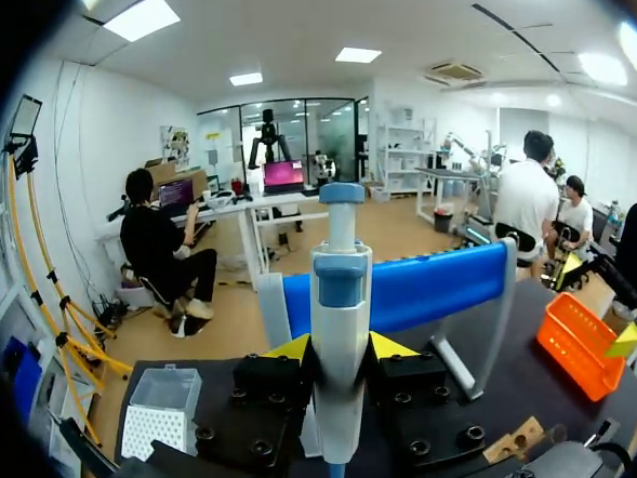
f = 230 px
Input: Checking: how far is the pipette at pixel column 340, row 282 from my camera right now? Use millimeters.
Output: 80 millimeters
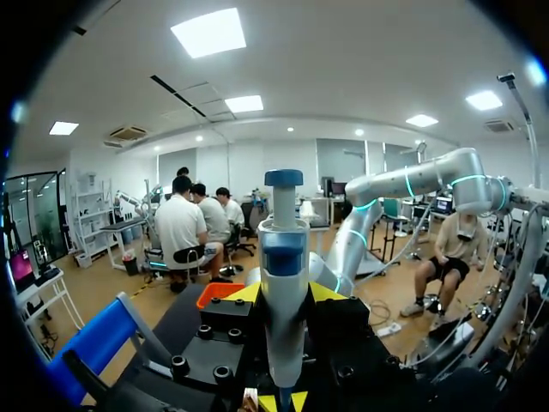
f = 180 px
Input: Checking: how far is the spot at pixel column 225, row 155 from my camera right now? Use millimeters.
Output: 5070 millimeters
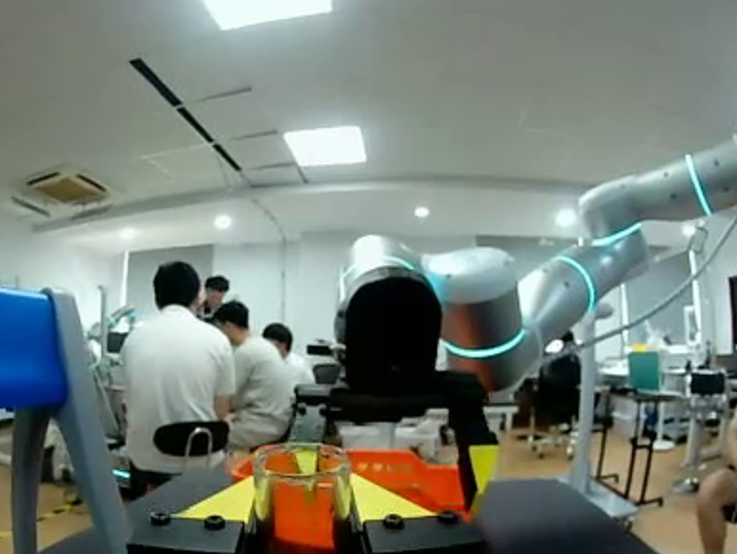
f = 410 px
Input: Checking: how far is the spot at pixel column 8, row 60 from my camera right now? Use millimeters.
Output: 1391 millimeters
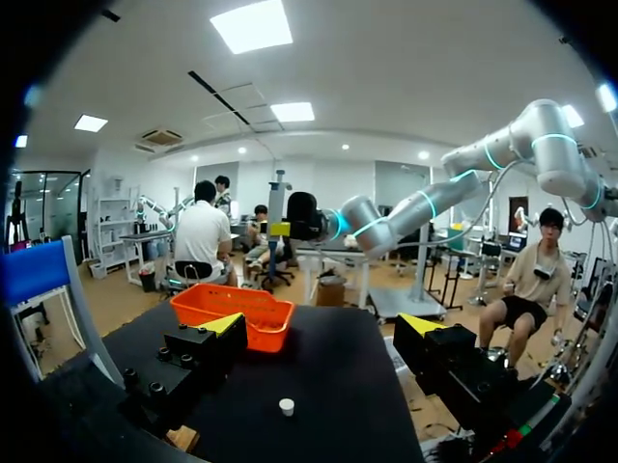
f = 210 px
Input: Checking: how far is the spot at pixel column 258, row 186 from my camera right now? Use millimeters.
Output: 5316 millimeters
